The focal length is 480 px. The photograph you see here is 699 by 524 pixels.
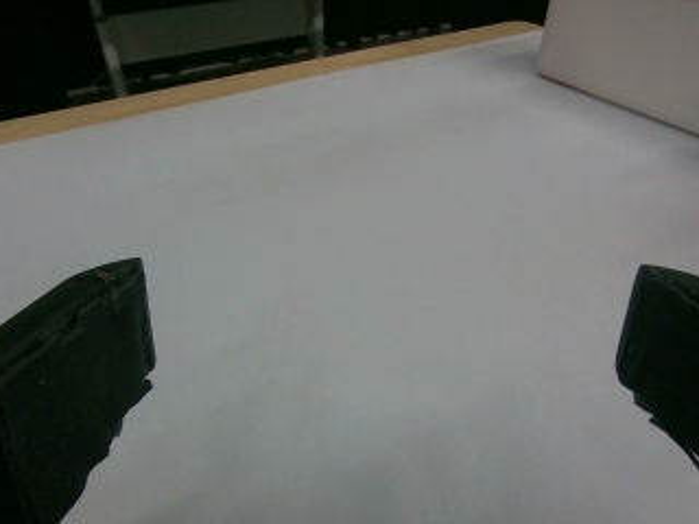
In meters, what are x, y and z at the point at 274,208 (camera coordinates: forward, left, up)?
(0.294, 0.047, 0.033)

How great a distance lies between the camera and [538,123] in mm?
396

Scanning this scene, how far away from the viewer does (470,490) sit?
16.8 cm

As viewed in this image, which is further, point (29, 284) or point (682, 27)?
point (682, 27)

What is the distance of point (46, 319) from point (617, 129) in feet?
1.419

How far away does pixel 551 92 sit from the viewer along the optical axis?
1.461 feet

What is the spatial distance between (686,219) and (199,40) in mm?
1701

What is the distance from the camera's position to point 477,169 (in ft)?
1.105

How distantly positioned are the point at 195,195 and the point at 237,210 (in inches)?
1.32

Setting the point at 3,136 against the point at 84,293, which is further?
the point at 3,136

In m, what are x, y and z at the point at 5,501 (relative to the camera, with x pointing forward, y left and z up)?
(0.058, 0.043, -0.030)

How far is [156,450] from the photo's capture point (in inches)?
6.87

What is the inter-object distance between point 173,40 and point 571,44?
1.515 meters

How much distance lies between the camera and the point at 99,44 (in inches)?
59.50

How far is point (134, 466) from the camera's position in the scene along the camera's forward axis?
0.170 metres

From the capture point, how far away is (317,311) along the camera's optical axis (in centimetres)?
23.1

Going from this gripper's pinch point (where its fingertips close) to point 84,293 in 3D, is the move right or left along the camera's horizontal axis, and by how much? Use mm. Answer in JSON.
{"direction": "left", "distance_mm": 49}

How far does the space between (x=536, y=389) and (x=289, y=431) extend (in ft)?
0.341

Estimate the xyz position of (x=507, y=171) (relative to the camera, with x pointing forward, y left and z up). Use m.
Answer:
(0.336, -0.111, 0.064)

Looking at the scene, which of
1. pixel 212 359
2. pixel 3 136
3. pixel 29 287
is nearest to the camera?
pixel 212 359

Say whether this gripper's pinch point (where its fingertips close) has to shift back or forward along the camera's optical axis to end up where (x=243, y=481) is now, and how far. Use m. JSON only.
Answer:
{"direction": "forward", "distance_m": 0.055}

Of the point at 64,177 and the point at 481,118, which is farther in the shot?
the point at 481,118

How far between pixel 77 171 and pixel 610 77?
1.439 ft

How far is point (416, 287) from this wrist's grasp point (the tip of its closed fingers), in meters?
0.136

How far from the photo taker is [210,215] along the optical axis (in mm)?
287

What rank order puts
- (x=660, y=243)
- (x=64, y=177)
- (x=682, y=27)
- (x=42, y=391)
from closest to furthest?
(x=42, y=391) < (x=660, y=243) < (x=64, y=177) < (x=682, y=27)

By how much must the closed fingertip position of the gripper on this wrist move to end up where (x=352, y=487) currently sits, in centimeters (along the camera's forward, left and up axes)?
(5.5, 0.7, -7.8)
